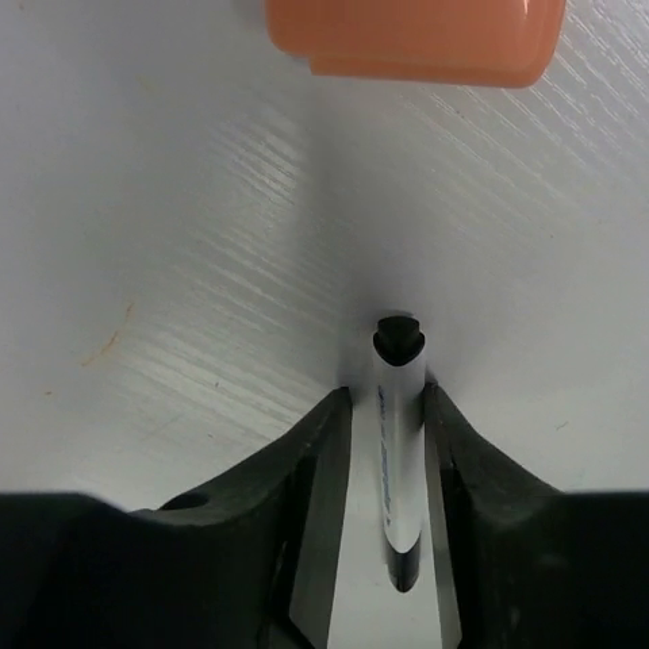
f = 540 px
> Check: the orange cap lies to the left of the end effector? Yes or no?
no
